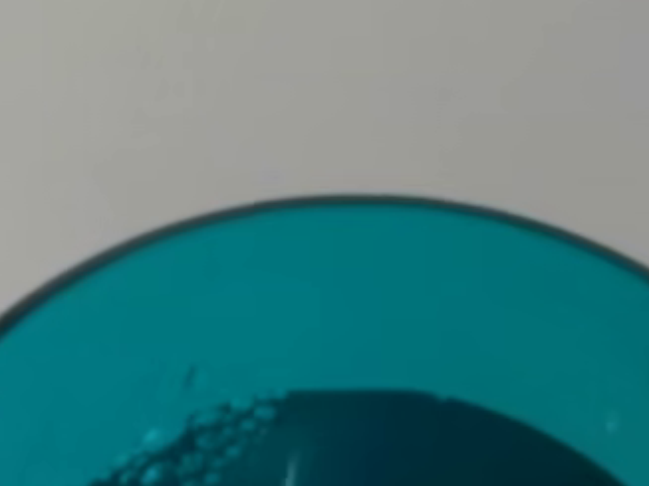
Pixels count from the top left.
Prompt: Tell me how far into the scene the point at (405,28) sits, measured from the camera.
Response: 33.6 centimeters

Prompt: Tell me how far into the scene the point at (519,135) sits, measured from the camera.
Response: 30.0 centimeters

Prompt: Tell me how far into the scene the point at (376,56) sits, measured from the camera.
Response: 32.6 centimeters

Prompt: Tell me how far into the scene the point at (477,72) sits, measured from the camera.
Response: 32.0 centimeters

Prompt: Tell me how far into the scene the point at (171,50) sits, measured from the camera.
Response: 32.8 centimeters

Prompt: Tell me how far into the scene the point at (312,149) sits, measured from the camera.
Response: 29.7 centimeters

